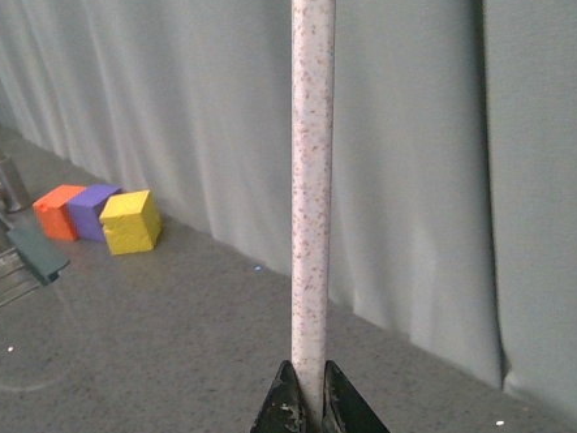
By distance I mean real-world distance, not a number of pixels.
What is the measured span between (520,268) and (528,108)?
0.101 m

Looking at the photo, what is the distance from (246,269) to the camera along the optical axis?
62.4cm

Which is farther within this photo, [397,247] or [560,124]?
[397,247]

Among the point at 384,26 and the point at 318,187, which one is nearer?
the point at 318,187

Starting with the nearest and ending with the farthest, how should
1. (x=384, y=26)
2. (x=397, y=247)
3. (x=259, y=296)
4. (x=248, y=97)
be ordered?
1. (x=384, y=26)
2. (x=397, y=247)
3. (x=248, y=97)
4. (x=259, y=296)

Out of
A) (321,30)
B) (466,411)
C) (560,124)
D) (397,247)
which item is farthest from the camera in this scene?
(397,247)

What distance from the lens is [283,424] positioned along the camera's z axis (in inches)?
3.00

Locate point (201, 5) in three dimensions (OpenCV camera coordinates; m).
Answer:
(-0.080, -0.191, 0.484)

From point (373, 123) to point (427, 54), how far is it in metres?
0.079

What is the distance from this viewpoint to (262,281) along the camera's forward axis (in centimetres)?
59.7

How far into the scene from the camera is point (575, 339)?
33.3cm

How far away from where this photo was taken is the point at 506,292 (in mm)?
343

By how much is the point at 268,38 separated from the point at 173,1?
5.51 inches

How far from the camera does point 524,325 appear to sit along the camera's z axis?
34.7 centimetres

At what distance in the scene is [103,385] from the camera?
0.481 metres

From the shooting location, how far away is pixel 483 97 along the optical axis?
0.311 meters

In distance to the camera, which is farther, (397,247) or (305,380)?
(397,247)

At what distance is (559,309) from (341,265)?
0.716 ft

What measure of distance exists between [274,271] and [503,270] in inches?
12.45

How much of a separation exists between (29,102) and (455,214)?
1020 mm

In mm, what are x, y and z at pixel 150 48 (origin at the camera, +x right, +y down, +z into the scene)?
(-157, -190, 595)

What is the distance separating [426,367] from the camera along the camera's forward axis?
1.471 feet

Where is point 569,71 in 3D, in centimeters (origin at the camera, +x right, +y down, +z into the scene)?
(13.1, -6.7, 25.6)
